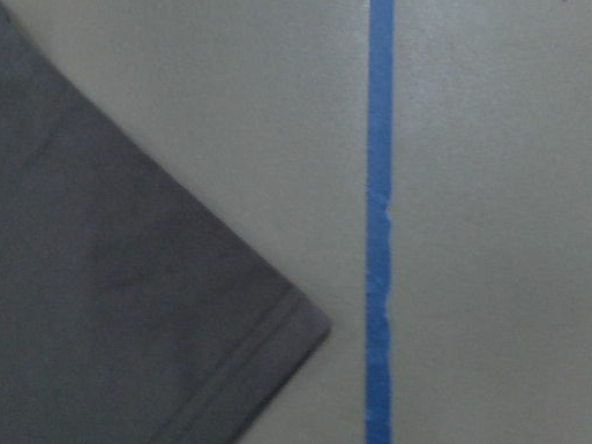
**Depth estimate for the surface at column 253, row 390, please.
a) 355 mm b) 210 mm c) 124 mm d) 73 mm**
b) 210 mm

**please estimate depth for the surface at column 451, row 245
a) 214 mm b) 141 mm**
a) 214 mm

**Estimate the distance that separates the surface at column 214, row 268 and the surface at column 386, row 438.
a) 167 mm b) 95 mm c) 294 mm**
b) 95 mm

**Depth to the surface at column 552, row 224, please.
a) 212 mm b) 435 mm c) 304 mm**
a) 212 mm

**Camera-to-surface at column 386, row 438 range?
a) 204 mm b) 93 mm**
a) 204 mm

